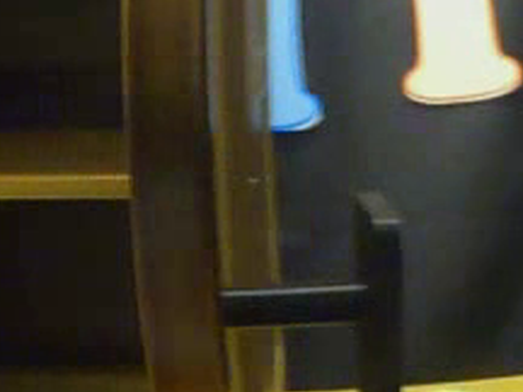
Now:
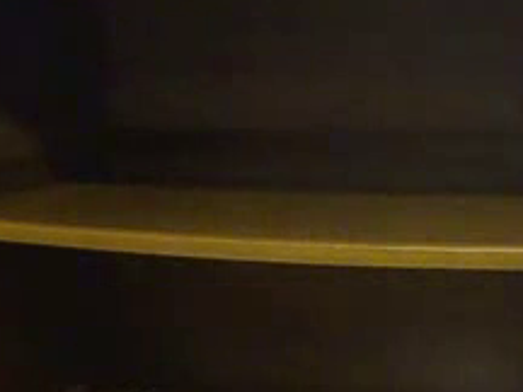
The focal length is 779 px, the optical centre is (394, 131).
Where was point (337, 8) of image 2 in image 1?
out of view
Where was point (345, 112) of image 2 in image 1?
out of view
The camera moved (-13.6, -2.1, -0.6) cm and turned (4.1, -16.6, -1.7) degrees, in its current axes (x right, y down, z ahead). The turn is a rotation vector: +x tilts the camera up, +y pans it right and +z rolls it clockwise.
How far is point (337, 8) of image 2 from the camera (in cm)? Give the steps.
Same point in image 1: out of view, so can't triangulate
Estimated depth ≈ 78.1 cm
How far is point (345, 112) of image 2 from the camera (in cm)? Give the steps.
Same point in image 1: out of view, so can't triangulate
Estimated depth ≈ 78.6 cm
